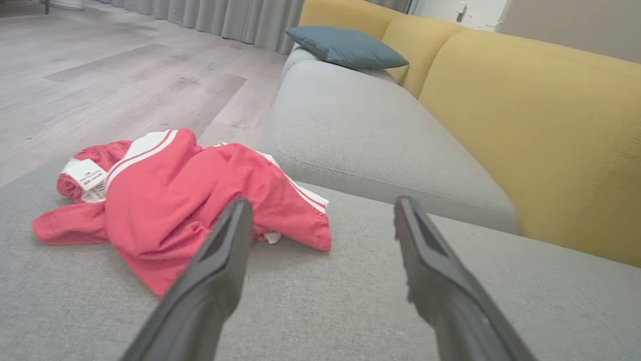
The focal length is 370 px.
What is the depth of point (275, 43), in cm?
361.2
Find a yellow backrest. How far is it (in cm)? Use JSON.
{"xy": [611, 143], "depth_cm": 64.6}
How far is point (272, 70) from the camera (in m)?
2.824
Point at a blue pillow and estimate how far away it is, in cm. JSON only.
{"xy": [345, 47], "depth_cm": 167.9}
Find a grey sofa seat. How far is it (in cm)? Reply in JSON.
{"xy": [354, 139], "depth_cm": 76.4}
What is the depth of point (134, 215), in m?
0.290
